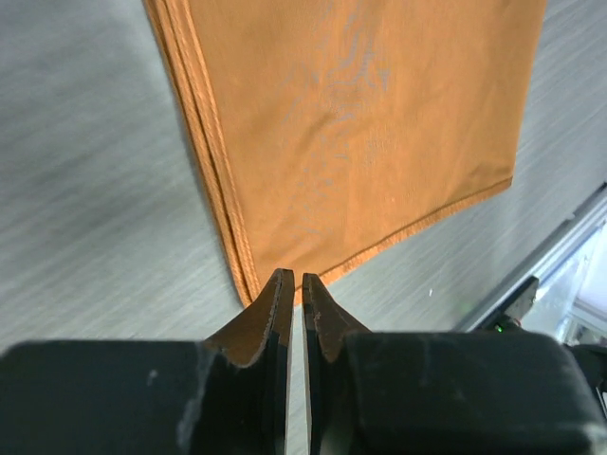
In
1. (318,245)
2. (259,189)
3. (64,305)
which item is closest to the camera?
(64,305)

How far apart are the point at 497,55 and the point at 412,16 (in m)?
0.094

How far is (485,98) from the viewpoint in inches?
10.33

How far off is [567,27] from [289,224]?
0.274m

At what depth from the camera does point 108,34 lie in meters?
0.123

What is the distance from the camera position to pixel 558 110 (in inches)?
13.29

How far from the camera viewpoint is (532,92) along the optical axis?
0.974 ft

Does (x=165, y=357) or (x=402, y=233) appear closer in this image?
(x=165, y=357)

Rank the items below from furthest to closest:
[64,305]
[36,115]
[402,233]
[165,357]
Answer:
[402,233] > [64,305] > [36,115] > [165,357]

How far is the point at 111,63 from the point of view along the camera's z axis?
0.126m

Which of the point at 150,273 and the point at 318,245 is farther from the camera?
the point at 318,245

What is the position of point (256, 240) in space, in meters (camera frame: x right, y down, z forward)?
(-0.025, 0.006, 0.197)

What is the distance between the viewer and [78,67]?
0.122 m

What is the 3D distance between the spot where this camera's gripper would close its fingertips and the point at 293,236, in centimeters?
6.5

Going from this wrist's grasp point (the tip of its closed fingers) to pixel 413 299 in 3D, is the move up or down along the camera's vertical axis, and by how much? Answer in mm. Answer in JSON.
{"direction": "down", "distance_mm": 44}

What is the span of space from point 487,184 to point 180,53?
27.6 centimetres

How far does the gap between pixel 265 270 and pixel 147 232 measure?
0.233 feet

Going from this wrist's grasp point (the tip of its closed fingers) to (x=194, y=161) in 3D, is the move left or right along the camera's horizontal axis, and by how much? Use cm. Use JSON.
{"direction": "left", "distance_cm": 4.4}

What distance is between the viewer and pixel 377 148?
221 millimetres

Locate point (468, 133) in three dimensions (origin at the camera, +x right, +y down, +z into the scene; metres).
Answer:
(0.119, -0.070, 0.269)

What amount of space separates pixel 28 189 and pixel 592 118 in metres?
0.494

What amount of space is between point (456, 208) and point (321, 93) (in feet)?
0.573

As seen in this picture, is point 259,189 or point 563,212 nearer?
point 259,189

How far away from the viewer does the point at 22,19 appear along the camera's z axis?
0.358 feet

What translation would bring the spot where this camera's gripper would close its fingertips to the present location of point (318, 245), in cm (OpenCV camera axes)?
(1.2, -0.9, 7.8)

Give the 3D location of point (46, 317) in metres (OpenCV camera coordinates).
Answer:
(-0.106, 0.036, 0.151)

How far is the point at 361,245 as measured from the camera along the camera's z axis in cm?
25.3
